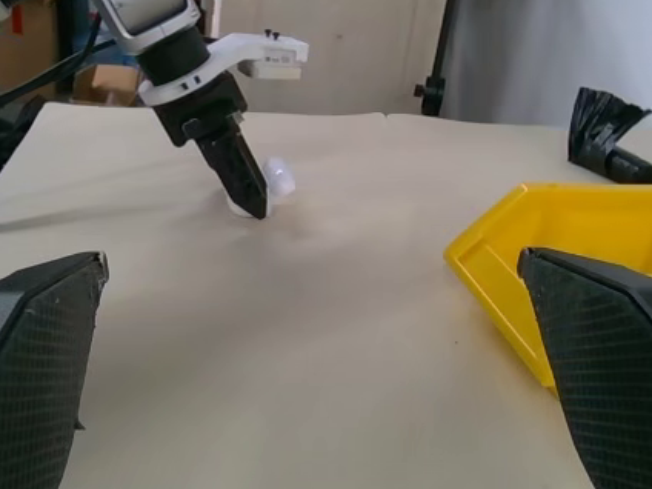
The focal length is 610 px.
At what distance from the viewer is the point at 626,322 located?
3.00 inches

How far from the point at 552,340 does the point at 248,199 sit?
0.371m

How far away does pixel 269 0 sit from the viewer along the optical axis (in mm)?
1188

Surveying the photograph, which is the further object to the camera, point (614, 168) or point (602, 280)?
point (614, 168)

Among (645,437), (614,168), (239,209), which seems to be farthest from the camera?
(614,168)

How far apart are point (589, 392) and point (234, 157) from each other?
0.375 meters

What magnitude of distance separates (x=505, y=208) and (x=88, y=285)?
34.0cm

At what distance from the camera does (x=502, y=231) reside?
1.311 ft

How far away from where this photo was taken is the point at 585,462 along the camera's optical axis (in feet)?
0.283

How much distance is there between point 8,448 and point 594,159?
75.5 centimetres

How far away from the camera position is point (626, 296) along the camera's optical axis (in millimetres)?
77

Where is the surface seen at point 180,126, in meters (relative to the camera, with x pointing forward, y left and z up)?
(0.419, 0.103, 0.084)

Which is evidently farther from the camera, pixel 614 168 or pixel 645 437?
pixel 614 168

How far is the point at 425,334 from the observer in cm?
37.2

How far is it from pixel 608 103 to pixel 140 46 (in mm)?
582

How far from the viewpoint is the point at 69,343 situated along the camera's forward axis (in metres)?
0.084

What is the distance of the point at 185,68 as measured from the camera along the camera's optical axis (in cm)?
39.7

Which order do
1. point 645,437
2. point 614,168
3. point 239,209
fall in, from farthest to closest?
point 614,168
point 239,209
point 645,437

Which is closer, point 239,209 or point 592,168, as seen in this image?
point 239,209

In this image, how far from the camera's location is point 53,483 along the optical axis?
7.7 cm

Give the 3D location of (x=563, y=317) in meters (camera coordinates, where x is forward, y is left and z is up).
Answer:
(0.093, -0.036, -0.011)

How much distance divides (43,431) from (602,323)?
7.3cm

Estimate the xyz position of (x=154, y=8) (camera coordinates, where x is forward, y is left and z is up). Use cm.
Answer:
(36.7, 10.8, 14.9)
